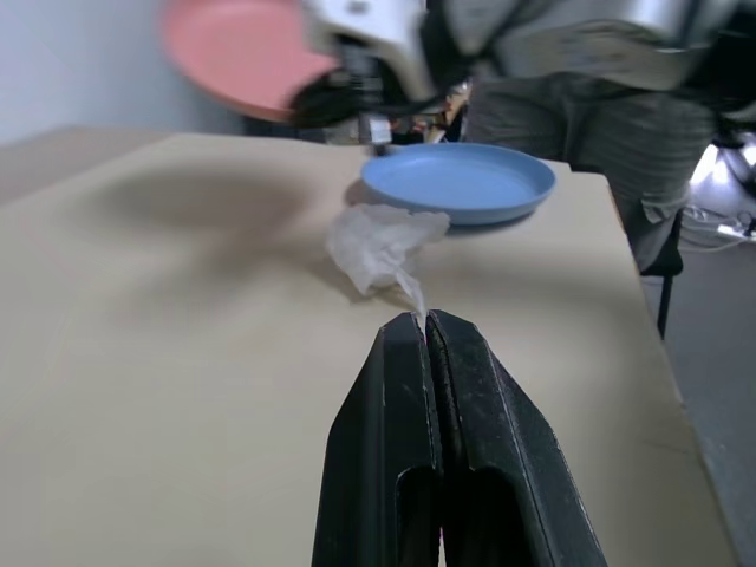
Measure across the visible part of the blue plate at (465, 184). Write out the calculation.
Physical span ≈ 17.9 cm
Edge pixels: (366, 184), (554, 184)
Apparent span = 554 - 366 = 188 px
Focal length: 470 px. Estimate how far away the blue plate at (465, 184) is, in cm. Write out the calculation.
Distance from the camera = focal length * physical span / apparent span = 470 * 17.9 / 188 = 44.8 cm
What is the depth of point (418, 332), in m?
0.082
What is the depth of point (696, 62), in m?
0.242
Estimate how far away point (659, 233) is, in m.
0.876
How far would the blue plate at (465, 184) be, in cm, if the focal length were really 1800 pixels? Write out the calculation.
Distance from the camera = focal length * physical span / apparent span = 1800 * 17.9 / 188 = 171.4 cm
